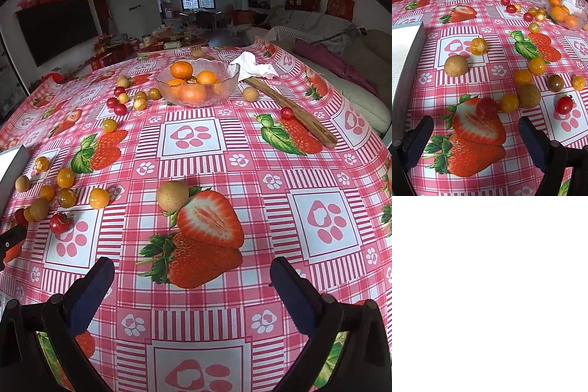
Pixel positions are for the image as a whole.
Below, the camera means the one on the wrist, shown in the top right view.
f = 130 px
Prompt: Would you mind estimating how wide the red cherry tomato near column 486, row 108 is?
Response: Probably around 2.2 cm.

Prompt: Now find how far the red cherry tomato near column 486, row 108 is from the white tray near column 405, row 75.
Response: Roughly 9.3 cm.

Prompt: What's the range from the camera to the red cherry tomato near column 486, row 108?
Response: 12.3 cm, roughly.

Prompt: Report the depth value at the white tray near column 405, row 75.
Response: It's about 12.5 cm away.

